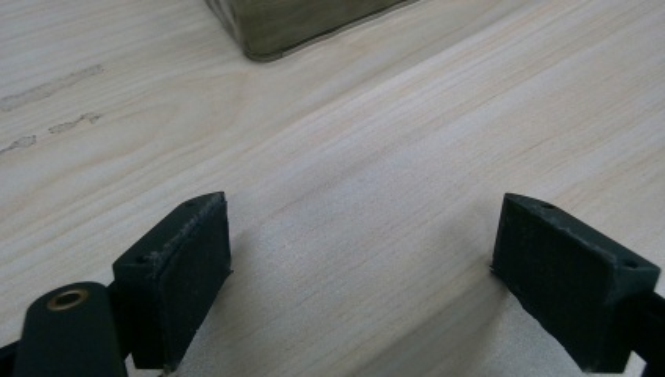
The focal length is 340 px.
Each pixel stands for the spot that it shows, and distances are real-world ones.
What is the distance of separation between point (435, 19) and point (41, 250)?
18.8 centimetres

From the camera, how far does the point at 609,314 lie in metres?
0.07

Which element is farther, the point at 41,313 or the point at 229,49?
the point at 229,49

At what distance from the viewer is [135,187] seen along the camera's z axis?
0.406 ft

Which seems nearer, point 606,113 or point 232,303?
point 232,303

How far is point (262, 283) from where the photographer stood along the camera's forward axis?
10.8 cm

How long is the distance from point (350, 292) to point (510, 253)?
0.155 ft

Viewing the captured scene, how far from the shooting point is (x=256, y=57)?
0.499 feet

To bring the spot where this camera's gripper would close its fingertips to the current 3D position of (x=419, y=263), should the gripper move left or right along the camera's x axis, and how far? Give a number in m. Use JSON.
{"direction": "right", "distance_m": 0.019}

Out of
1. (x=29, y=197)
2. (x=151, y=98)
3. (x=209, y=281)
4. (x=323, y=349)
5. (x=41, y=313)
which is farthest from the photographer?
(x=151, y=98)

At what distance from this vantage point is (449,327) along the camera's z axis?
102mm

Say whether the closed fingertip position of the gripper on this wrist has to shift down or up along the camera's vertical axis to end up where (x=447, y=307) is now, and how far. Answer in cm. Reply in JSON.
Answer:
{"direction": "down", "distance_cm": 2.9}

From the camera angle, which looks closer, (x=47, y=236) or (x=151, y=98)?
(x=47, y=236)

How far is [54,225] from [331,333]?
4.04 inches

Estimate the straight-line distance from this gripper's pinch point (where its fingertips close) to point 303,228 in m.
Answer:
0.02

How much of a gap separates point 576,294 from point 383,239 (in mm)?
56

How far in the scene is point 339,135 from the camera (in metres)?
0.13

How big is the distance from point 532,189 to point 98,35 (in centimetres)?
20.3

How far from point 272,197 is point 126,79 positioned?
0.296 feet

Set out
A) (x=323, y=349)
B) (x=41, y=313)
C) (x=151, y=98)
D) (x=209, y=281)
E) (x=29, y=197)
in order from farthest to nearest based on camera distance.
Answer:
1. (x=151, y=98)
2. (x=29, y=197)
3. (x=323, y=349)
4. (x=209, y=281)
5. (x=41, y=313)

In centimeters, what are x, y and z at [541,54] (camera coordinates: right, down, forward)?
(9.6, -6.2, 15.5)

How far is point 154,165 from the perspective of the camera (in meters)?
0.13

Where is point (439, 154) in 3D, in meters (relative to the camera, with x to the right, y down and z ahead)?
(0.041, -0.013, 0.130)

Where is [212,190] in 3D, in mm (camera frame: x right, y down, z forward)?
(-44, 1, 124)

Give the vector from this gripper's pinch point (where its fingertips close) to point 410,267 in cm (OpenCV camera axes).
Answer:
(1.5, 1.8, -0.4)

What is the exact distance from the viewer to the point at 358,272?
0.11 meters

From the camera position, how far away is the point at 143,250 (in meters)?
0.06
